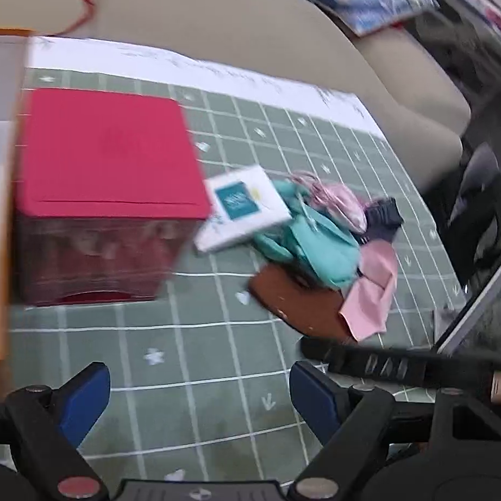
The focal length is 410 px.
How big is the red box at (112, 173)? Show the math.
Real size ≈ 15.7 cm
Edge pixels: (111, 92), (115, 301)
Apparent size = √((115 − 111)² + (301 − 92)²) = 209 px
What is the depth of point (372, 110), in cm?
78.8
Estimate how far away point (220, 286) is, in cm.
36.7
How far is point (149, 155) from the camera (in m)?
0.251
